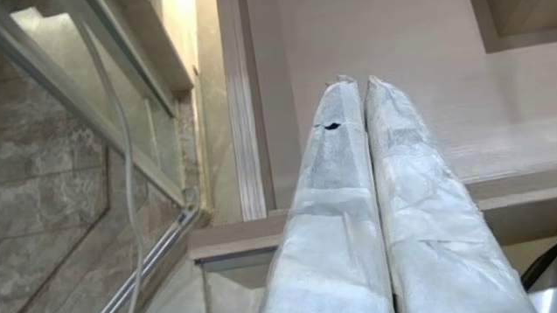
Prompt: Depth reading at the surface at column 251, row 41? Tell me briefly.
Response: About 21.1 inches from the camera.

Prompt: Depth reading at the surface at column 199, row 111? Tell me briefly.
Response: About 32.2 inches from the camera.

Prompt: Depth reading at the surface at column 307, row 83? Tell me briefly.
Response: About 22.3 inches from the camera.

